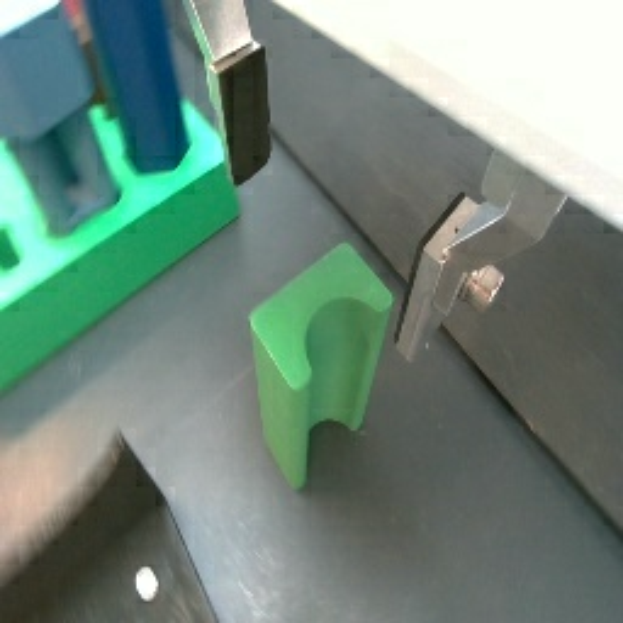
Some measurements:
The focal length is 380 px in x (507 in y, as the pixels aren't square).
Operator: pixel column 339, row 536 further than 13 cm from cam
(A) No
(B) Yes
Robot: B
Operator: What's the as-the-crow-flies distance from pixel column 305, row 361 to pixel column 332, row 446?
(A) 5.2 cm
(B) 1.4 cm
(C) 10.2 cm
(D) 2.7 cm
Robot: C
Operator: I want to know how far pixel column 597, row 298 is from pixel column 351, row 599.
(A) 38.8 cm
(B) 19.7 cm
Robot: B
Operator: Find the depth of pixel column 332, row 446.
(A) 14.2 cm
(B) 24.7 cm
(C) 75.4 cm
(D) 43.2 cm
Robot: B
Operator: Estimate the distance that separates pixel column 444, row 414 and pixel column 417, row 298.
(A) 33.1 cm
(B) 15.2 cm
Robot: B
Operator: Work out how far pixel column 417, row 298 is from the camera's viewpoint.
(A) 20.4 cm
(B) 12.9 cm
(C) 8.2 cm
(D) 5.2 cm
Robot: B
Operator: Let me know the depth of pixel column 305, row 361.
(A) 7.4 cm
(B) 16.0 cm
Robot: B
